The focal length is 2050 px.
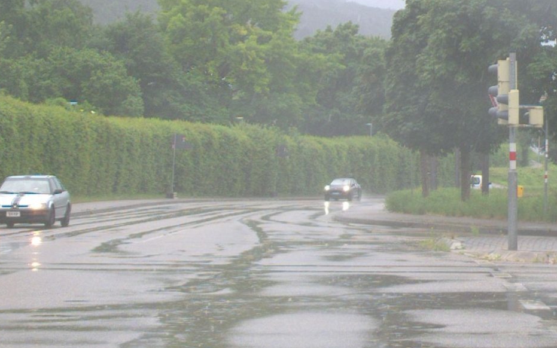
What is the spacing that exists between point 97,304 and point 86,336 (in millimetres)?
3871

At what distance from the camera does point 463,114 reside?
63267 mm

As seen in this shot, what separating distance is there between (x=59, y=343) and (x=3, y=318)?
2826 mm

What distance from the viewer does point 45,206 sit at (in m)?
52.5

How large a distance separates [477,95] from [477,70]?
1437 millimetres

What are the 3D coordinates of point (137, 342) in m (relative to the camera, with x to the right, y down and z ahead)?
(-1.16, 1.38, 16.97)

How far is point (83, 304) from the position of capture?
21.3m

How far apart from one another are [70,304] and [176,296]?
162 cm

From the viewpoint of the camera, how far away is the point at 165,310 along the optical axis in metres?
20.7

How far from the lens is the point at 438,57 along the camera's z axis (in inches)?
2135

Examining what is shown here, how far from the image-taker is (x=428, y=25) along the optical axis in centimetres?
6400

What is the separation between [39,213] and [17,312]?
3287cm

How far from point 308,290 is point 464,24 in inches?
1169

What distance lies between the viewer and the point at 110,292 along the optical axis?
23.3 meters

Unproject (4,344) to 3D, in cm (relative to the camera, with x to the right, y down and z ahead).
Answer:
(-220, 136, 1662)

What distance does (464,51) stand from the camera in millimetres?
52804

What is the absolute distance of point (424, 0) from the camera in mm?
64351

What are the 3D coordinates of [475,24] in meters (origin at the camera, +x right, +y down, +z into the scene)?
(5.09, -3.85, 52.78)
